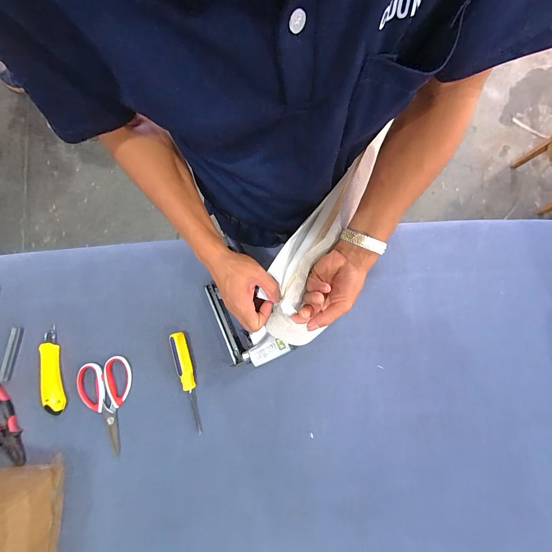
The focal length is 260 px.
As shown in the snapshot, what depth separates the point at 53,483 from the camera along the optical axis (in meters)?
0.46

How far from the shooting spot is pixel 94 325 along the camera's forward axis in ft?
1.76

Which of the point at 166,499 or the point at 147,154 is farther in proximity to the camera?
the point at 166,499

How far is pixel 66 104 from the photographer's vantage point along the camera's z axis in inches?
9.79

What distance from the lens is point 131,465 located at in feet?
1.62

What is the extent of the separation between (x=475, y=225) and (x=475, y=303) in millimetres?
181

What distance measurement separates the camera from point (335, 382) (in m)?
0.53

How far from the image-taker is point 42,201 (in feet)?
4.40

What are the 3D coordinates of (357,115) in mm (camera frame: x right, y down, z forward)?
(75, -147, 235)

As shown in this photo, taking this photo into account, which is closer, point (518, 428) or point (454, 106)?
point (454, 106)

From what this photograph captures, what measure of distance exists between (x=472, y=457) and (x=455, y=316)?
0.893 ft

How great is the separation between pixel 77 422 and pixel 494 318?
0.89 metres

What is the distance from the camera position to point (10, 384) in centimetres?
50.6

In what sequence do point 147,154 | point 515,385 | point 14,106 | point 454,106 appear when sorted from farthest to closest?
point 14,106 > point 515,385 > point 147,154 > point 454,106

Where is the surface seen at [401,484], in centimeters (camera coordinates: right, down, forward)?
(24.4, 40.4, 49.7)

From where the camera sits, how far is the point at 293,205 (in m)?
0.37

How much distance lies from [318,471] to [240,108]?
610 millimetres

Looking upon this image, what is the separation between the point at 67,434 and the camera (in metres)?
0.49

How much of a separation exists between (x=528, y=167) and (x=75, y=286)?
2.27 meters

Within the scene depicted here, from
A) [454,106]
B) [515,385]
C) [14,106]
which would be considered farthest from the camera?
[14,106]

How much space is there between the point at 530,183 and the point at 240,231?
6.278 feet

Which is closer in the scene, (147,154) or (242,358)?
(147,154)

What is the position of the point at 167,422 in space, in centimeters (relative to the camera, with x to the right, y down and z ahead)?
(-21.3, 28.8, 50.5)
